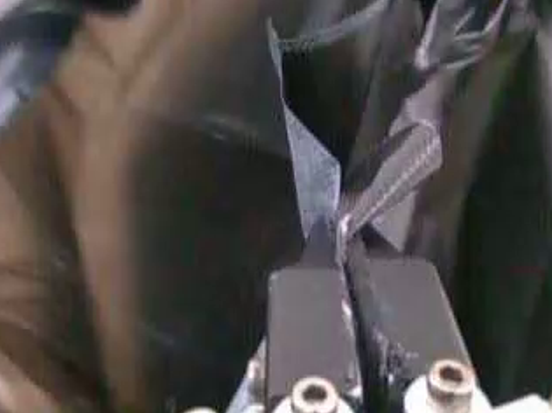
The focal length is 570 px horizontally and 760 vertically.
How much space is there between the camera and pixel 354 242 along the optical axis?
124 millimetres

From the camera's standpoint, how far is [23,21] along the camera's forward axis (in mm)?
179

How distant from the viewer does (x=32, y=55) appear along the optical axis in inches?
7.18

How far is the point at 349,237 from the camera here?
0.411ft
